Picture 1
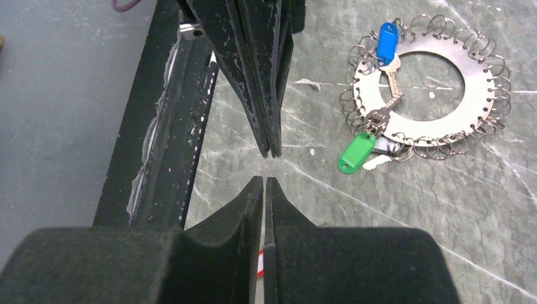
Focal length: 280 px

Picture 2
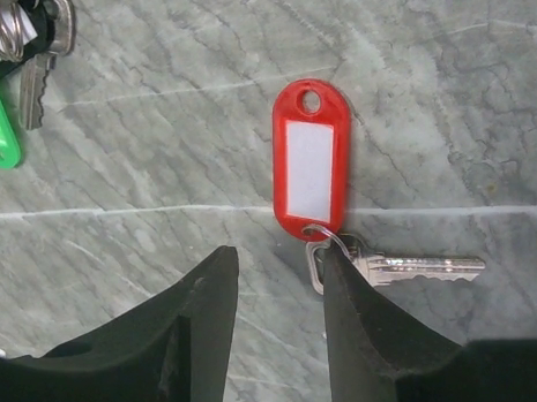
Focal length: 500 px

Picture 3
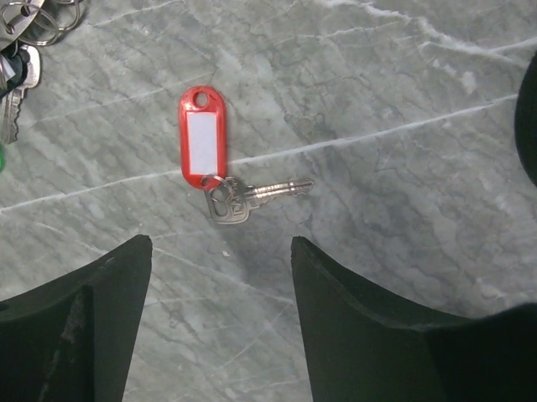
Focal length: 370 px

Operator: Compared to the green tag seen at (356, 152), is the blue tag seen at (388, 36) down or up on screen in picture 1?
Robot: up
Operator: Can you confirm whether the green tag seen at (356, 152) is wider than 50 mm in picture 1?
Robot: no
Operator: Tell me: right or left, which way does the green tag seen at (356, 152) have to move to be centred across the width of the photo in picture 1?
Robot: left
